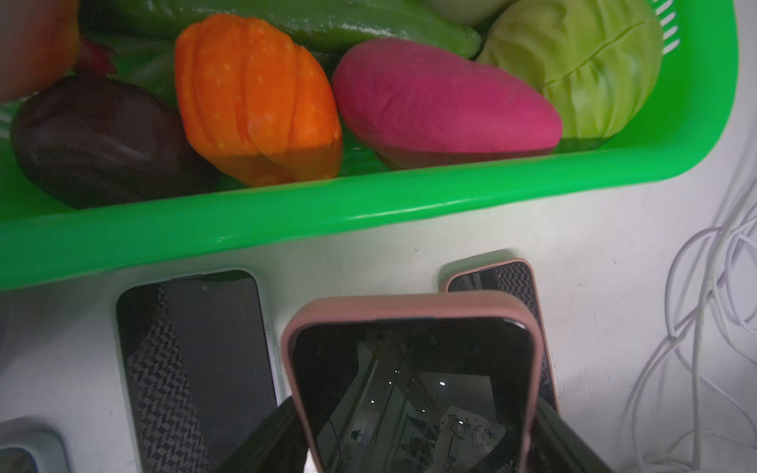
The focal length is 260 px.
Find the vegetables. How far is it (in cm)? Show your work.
Location: (254, 98)
Endpoints: (179, 107), (331, 89)
Size in the image = sqrt((331 - 179)^2 + (107 - 89)^2) = 153 px
Actual size ≈ 6.2 cm
Distance = focal length * actual size / size in the image = 260 * 6.2 / 153 = 10.5 cm
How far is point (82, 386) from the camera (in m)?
0.143
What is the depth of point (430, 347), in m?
0.072
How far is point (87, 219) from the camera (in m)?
0.073
